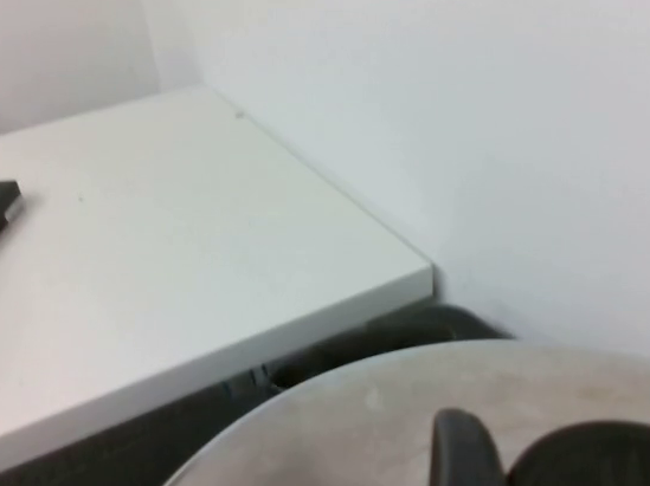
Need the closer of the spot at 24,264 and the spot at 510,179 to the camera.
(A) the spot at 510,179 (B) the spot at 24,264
A

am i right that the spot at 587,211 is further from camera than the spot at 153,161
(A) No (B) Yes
A

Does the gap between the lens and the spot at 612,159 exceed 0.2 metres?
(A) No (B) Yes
B

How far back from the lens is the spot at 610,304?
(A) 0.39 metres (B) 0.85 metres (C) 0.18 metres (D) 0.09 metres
A

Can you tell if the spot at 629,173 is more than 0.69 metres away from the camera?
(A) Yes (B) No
B

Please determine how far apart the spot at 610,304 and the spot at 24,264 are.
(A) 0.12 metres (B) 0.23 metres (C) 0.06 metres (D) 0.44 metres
D

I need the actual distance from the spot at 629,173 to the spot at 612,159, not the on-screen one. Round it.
0.01 metres

